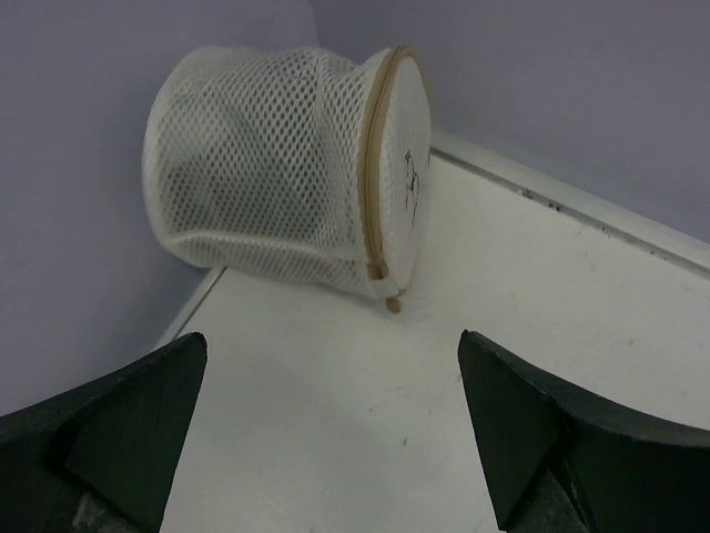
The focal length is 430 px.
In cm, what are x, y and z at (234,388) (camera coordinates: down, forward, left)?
(9.5, 34.7, 10.3)

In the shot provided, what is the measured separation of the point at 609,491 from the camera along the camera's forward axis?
0.07 metres

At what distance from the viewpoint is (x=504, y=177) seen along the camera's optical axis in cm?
38.2

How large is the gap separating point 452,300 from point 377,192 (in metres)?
0.14

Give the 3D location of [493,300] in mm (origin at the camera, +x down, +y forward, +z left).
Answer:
(24, 344, -104)

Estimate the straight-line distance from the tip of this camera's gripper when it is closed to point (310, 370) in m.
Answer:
0.21

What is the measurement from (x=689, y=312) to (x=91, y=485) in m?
0.38

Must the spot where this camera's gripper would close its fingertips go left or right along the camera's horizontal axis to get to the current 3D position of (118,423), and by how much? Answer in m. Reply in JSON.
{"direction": "left", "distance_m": 0.045}

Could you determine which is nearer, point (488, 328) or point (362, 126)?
point (362, 126)

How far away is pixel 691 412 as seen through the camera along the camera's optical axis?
0.30 m

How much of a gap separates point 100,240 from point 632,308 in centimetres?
39.5

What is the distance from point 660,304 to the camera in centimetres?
32.7

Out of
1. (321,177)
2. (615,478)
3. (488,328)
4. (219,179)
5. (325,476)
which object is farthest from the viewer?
(488,328)

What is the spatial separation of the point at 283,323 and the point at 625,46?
29.9 cm

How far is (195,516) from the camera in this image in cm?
31.7

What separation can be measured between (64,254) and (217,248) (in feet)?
0.32

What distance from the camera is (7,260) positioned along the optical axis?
0.25m

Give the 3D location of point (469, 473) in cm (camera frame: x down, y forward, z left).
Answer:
(14.4, 30.4, -7.6)

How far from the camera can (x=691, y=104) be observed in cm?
24.9

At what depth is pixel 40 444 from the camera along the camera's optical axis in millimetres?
70

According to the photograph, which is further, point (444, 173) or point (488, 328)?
point (444, 173)

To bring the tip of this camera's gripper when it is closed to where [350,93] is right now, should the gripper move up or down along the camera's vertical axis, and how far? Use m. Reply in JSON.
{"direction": "up", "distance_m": 0.122}

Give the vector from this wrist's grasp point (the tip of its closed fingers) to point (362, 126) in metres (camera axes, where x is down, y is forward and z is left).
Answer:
(-0.102, 0.084, -0.008)

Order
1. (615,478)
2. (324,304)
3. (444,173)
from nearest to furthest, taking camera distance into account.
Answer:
(615,478) < (324,304) < (444,173)

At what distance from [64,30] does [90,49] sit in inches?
0.60

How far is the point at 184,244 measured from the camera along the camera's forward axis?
1.014 feet
